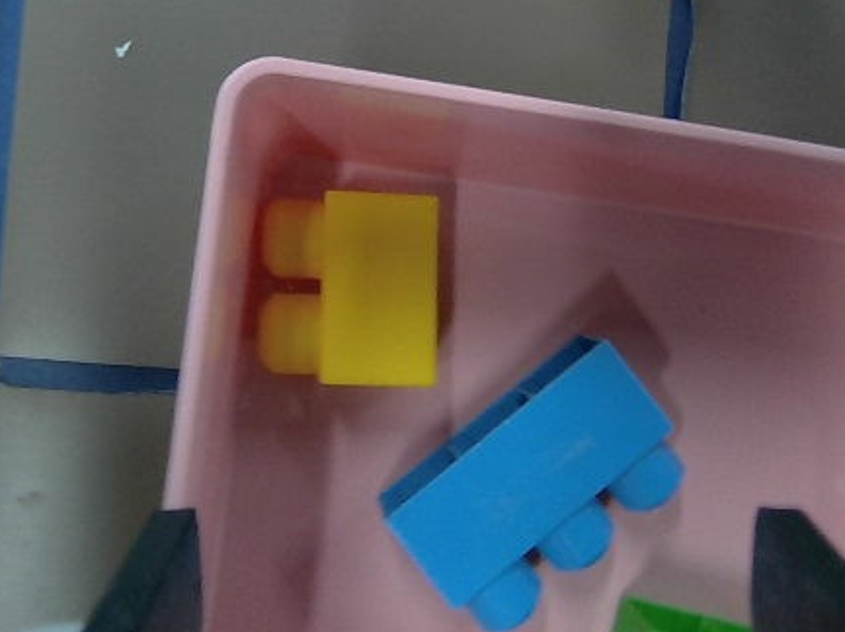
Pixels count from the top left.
Operator: camera to the blue block distance pls
Measure in inches.
Robot: 12 in
Operator: Does the blue block measure less than 3 in from side to side?
Robot: Yep
Operator: How long is the blue block physically, in inches?
Robot: 4 in
